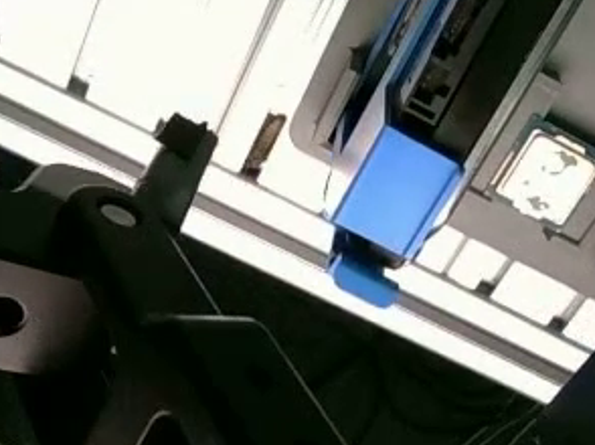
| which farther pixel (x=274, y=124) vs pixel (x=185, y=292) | pixel (x=274, y=124) |
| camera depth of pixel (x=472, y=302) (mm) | 369 |
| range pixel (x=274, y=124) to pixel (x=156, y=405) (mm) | 272 |
